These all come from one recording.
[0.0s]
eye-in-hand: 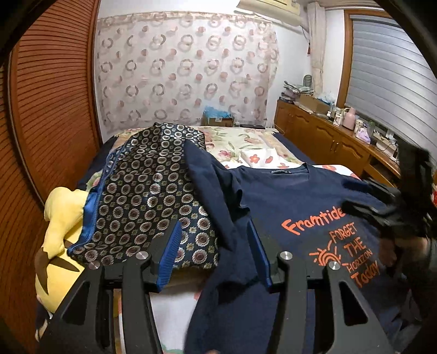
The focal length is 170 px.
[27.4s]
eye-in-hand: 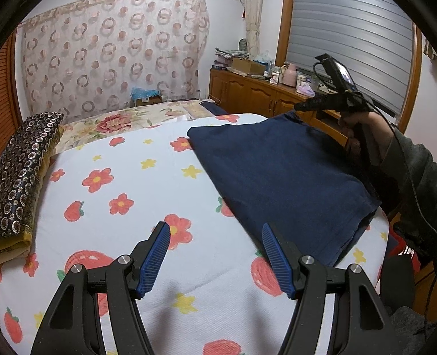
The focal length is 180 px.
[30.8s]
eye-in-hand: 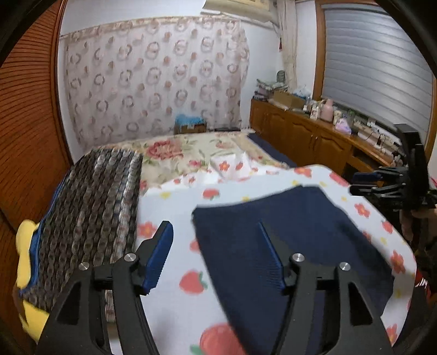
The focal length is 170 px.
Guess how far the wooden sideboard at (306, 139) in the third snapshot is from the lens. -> approximately 134.8 cm
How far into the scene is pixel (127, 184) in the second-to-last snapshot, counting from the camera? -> approximately 21.8 cm
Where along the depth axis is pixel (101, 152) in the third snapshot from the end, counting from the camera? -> approximately 86.5 cm
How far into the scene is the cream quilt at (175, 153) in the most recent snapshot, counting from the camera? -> approximately 105.4 cm
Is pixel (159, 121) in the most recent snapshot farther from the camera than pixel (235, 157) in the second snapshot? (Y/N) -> Y
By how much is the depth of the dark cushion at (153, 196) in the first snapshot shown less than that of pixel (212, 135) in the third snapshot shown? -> 112.2 cm
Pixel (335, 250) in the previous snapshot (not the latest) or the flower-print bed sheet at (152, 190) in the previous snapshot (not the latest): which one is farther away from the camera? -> the flower-print bed sheet at (152, 190) in the previous snapshot (not the latest)
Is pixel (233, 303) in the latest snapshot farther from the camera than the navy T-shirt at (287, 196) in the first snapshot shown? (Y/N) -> N
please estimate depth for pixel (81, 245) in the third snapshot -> approximately 13.6 cm
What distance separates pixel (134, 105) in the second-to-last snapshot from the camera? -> approximately 155.9 cm
